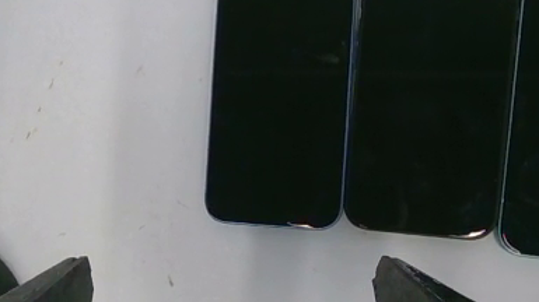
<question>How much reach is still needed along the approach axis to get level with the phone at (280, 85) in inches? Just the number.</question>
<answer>5.5</answer>
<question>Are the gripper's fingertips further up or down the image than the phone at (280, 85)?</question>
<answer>down</answer>
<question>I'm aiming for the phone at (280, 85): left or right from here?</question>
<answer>right</answer>
